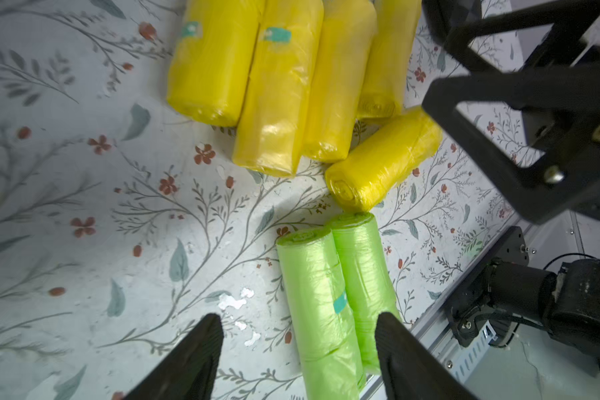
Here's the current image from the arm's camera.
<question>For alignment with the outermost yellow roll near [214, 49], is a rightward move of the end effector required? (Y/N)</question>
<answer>N</answer>
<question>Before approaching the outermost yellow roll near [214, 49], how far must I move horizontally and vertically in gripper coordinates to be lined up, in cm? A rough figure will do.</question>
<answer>Left: 6 centimeters, then up: 10 centimeters</answer>
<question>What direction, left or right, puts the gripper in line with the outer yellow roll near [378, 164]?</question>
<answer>Right</answer>
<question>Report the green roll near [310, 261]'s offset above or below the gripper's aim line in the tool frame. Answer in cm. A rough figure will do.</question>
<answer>Down: 3 centimeters</answer>
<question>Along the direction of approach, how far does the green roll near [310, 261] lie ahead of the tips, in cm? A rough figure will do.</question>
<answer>7 centimeters</answer>
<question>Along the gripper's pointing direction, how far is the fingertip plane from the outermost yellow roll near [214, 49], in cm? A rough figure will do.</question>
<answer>11 centimeters</answer>
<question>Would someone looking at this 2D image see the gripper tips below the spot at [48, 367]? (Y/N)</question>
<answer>N</answer>
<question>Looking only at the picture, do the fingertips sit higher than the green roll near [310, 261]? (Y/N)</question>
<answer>N</answer>
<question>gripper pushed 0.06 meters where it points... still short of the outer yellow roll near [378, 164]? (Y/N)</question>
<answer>Y</answer>
